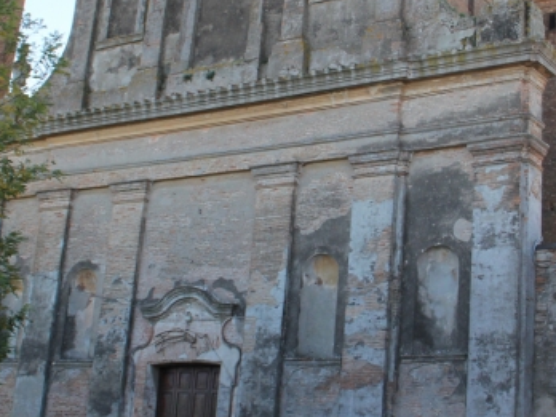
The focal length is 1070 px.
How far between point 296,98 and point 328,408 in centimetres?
564

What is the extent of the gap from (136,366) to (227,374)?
2095mm

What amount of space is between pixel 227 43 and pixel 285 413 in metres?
7.67

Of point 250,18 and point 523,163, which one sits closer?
point 523,163

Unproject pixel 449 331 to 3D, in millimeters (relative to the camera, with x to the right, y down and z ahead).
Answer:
(2720, 1941, 16938)

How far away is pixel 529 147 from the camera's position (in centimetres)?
1693

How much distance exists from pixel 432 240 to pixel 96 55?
381 inches

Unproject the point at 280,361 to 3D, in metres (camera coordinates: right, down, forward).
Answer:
(0.05, 2.61, 18.39)

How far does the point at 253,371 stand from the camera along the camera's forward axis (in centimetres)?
1855

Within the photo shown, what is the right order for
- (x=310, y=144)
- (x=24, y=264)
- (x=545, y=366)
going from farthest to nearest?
(x=24, y=264)
(x=310, y=144)
(x=545, y=366)

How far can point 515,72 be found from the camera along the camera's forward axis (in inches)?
682

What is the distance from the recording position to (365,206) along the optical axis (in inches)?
715

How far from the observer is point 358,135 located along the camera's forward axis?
18.7m

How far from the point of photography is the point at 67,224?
22.2m

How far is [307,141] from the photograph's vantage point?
19.3 meters

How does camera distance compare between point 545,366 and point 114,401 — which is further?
point 114,401

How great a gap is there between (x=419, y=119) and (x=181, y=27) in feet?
21.2

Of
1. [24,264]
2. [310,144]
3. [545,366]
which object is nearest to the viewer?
[545,366]

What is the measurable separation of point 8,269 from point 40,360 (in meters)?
7.70

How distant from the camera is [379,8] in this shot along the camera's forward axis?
19.4 meters

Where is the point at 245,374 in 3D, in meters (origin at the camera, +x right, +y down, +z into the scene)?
(-0.56, 2.86, 18.64)

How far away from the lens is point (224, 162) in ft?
66.7
